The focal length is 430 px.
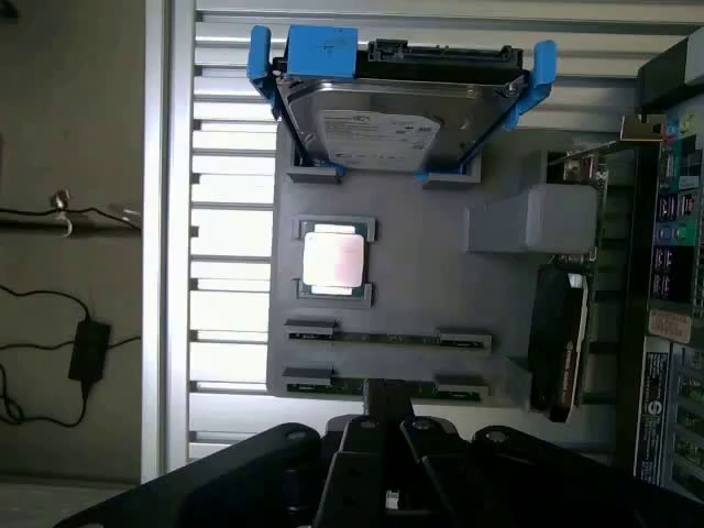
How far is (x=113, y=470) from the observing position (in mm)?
1180

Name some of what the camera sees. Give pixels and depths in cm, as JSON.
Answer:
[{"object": "square silver processor chip", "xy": [333, 260], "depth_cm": 30.5}, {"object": "flat grey plastic fixture tray", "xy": [441, 276], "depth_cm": 31.8}, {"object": "tilted silver hard drive", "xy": [380, 127], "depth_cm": 21.4}, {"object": "ram", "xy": [349, 384], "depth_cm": 31.6}, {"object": "blue plastic bracket", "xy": [264, 56], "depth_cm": 16.5}]

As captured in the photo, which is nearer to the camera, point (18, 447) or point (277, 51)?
point (277, 51)

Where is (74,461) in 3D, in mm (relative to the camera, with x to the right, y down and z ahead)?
(-768, 534, 1187)

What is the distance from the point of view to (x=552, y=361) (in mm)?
258

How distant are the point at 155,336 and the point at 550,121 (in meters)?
0.34

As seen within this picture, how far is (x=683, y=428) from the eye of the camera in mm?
292

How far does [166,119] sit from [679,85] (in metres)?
0.35

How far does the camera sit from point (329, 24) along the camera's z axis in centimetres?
32.1

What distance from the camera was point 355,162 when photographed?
0.29 meters

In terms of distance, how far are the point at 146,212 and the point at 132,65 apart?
1.04 meters

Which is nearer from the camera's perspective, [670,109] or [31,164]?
[670,109]

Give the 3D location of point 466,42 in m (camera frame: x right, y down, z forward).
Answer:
(0.086, -0.168, 0.318)

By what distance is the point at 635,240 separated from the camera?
0.31 meters

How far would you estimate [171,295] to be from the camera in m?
0.33

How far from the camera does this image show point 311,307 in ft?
1.04

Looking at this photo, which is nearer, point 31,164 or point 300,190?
point 300,190

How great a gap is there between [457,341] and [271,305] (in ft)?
0.45
